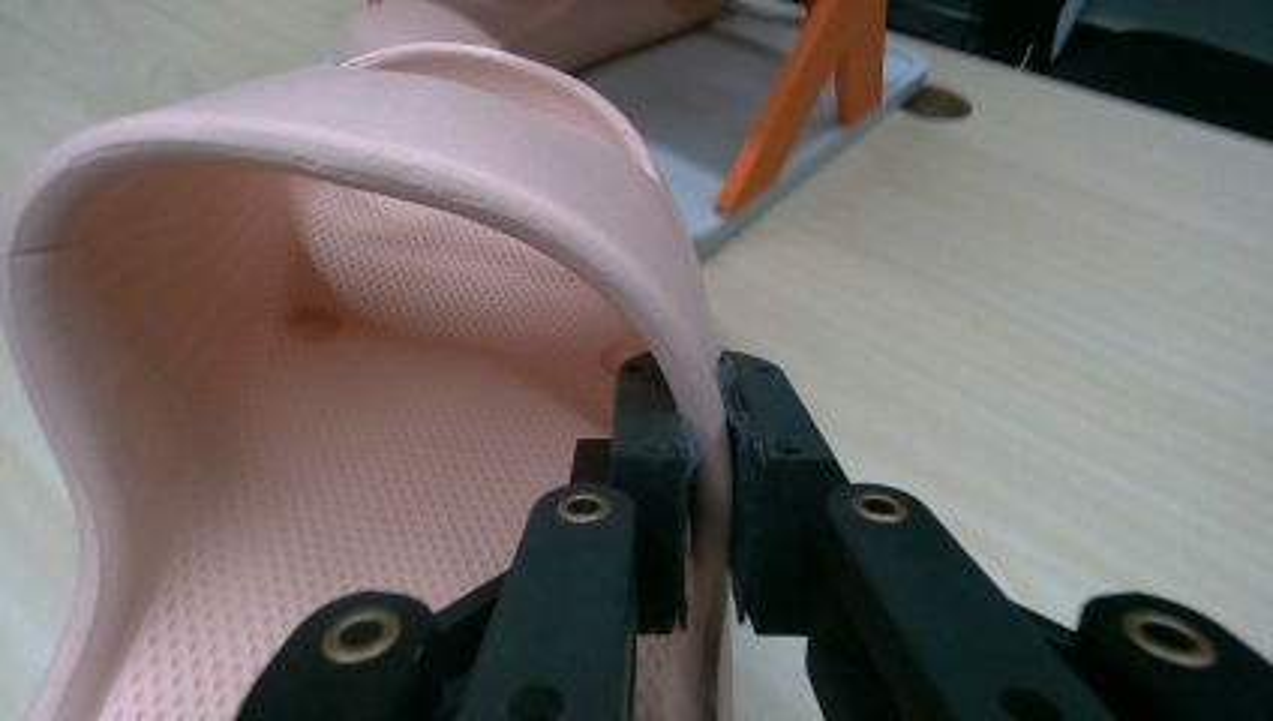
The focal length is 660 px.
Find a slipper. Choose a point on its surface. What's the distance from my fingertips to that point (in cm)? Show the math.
Where the fingertips would meet: pixel (687, 398), depth ≈ 11.2 cm
Slipper: pixel (568, 34), depth ≈ 32.1 cm
Ahead = object depth − fingertip depth = 32.1 − 11.2 = 20.9 cm
Right of the fingertips ≈ -4.2 cm
Down from the fingertips ≈ -16.7 cm
Straight-line distance = √(ahead² + right² + down²) = √(20.9² + (-4.2)² + (-16.7)²) = 27.1 cm
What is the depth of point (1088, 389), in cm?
21.9
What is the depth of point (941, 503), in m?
0.18
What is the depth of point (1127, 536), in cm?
18.1
